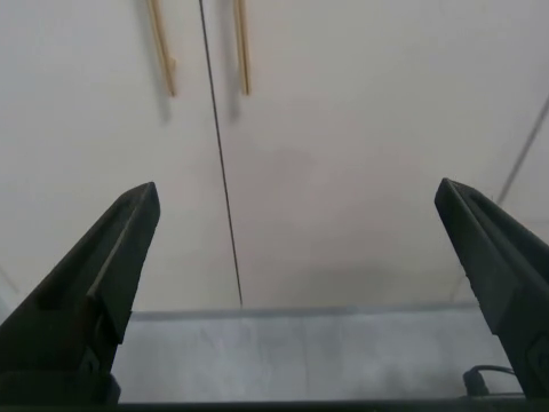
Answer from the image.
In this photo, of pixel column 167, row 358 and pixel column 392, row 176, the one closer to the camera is pixel column 392, row 176.
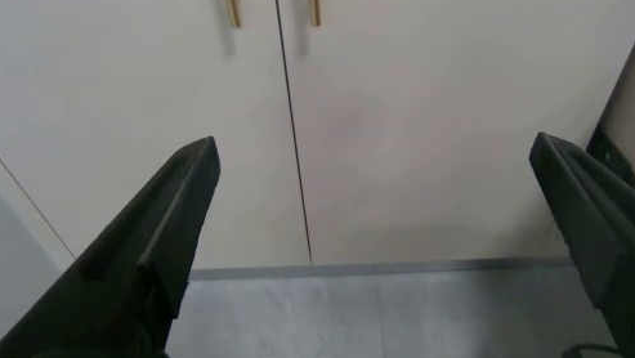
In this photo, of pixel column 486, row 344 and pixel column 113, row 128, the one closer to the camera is pixel column 113, row 128.
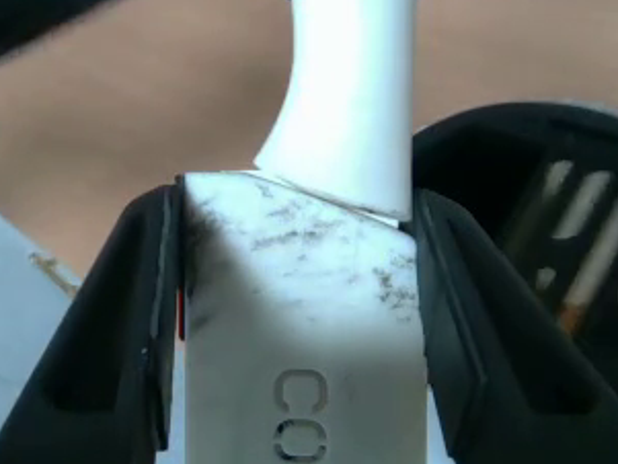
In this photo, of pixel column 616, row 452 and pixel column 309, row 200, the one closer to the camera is pixel column 616, row 452.
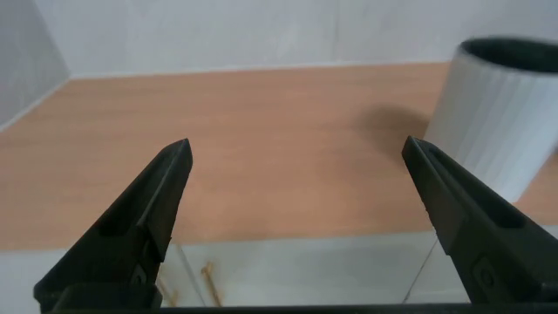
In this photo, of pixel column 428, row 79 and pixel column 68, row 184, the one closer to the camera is pixel column 68, row 184.
